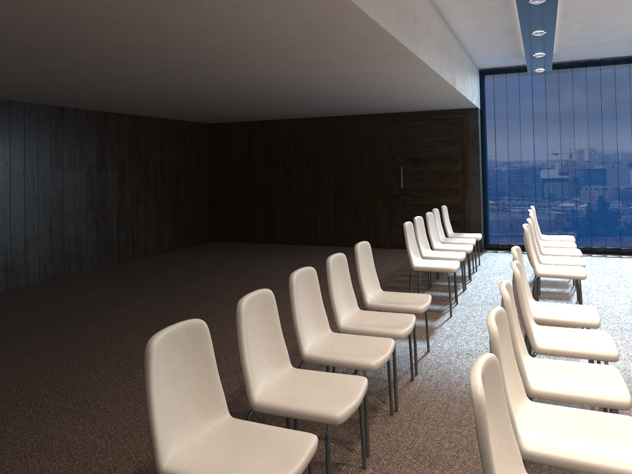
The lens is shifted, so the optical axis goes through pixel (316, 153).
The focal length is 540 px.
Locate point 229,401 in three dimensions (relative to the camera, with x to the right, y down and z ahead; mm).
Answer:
(-557, 1605, 3500)

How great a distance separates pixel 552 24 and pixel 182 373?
503 centimetres

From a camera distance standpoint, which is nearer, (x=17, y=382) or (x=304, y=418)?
(x=304, y=418)

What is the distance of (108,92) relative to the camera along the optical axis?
257 inches

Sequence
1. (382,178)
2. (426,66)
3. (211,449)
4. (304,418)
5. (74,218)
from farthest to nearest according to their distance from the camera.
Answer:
1. (382,178)
2. (74,218)
3. (426,66)
4. (304,418)
5. (211,449)

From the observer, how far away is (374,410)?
10.9 feet

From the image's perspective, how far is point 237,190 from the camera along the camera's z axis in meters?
11.0

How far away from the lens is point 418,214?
962 centimetres

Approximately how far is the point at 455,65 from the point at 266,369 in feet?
17.1

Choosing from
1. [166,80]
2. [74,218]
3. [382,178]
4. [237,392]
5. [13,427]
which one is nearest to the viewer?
[13,427]

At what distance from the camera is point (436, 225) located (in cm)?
726

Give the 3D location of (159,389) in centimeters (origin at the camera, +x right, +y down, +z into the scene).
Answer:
(-57, 86, 198)

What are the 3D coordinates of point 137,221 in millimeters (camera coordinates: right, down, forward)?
(-3061, 1172, 9265)

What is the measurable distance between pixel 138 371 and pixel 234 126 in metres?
7.37

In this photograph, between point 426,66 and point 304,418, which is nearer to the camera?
point 304,418

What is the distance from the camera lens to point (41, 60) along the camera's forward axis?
462cm

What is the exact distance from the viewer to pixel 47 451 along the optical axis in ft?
9.58

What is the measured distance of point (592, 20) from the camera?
249 inches

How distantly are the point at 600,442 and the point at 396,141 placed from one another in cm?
789

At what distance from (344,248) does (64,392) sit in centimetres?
662

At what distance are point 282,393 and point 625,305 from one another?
4593mm

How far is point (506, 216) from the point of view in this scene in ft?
30.4

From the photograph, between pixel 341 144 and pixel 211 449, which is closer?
pixel 211 449
